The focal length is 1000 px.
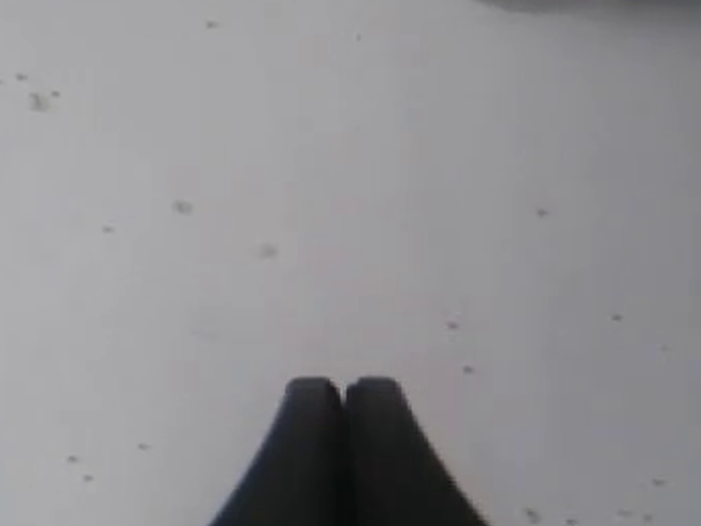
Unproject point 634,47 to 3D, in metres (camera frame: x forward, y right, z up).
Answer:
(0.242, 0.069, 0.052)

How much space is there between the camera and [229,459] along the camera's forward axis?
247mm

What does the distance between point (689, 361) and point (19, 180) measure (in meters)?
0.168

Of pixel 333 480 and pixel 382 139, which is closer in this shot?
pixel 333 480

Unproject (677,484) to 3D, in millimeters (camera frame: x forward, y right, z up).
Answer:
(251, 79, -53)

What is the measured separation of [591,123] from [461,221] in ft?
0.130

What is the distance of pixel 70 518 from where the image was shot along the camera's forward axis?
24.6cm

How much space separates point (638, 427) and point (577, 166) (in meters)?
0.065

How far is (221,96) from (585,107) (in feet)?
0.291

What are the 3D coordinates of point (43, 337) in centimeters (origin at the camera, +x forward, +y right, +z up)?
(24.2, -7.4, -1.8)

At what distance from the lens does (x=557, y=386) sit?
0.814 ft

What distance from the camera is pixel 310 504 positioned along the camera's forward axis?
8.9cm

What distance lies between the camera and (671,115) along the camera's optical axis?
0.801 feet

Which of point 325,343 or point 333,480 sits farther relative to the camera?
point 325,343

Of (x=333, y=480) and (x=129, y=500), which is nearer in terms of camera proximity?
(x=333, y=480)

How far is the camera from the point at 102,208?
240 millimetres

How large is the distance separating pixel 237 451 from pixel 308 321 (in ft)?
0.117

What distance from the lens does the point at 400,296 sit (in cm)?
24.5

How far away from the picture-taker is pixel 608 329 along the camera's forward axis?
0.248 metres

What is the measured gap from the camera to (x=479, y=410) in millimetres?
248

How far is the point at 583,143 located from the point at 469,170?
2.8cm
